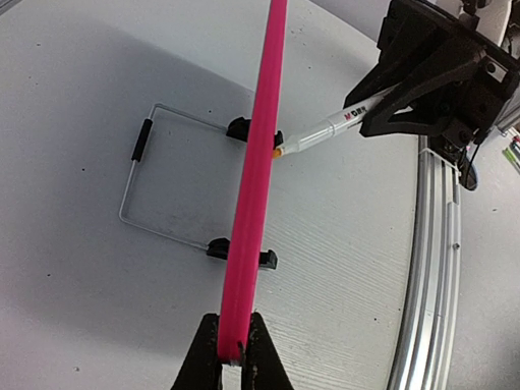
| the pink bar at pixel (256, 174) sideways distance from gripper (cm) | right: 0.4 |
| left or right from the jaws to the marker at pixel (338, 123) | right |
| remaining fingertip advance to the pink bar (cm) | 0.6 |
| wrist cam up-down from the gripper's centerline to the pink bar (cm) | up: 4.8 |
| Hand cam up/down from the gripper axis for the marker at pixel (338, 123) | up |
